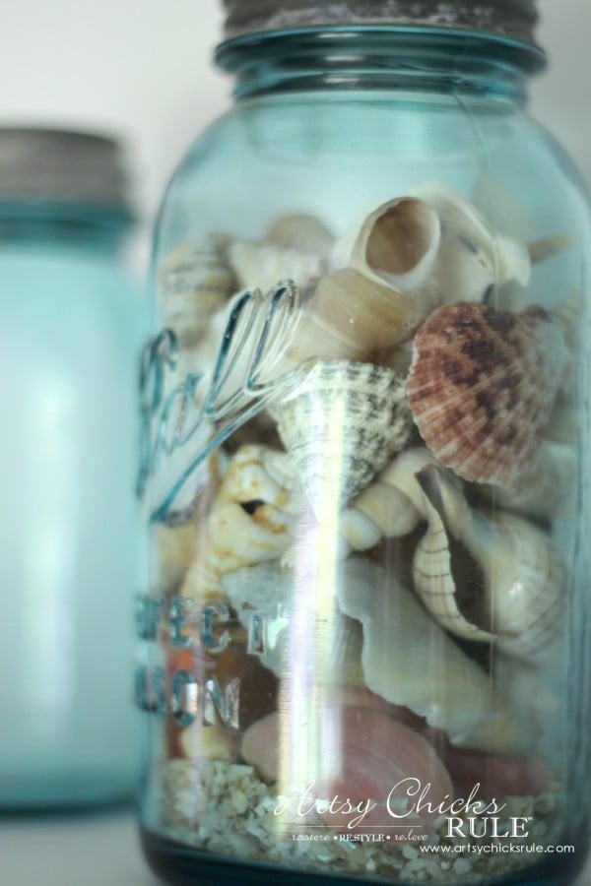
**What's the grasp width for the striped seashell at pixel (486,388)?**
Roughly 1.5 in.

**Between the seashell at pixel (354,768) and the jar neck at pixel (381,62), who has larger size in reality?**
Going with the jar neck.

**How much distance separates the camera from the seashell at pixel (354,768)?**
It's 18.0 in away.

**How distant is the seashell at pixel (354,768) from the striped seashell at pixel (486,388)?**
About 3.4 in, straight-line.

